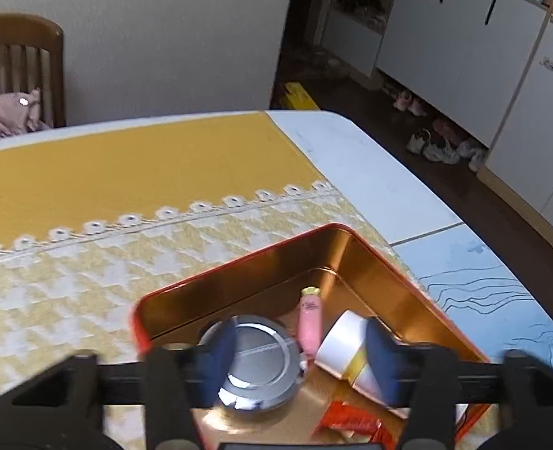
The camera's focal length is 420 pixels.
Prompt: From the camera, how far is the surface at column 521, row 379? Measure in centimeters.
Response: 7.9 cm.

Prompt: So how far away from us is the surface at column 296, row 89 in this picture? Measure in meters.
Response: 1.705 m.

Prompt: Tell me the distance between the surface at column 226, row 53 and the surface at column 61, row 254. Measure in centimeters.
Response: 105.1 cm.

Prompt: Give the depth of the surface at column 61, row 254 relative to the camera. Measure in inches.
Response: 13.4 in.

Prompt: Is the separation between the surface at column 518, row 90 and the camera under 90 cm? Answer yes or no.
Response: No.

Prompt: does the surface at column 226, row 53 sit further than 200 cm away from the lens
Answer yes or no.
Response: No.

